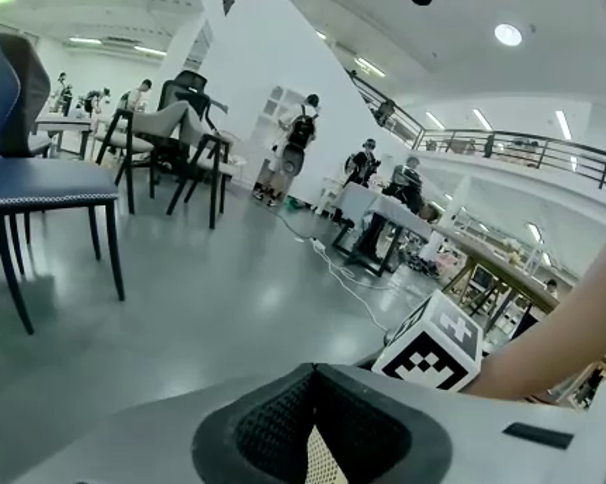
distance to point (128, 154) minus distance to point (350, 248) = -1.7 m
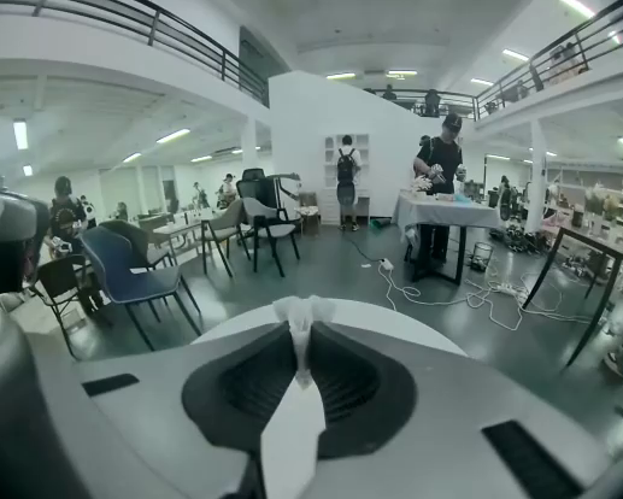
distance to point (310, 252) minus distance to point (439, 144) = 1.0 m
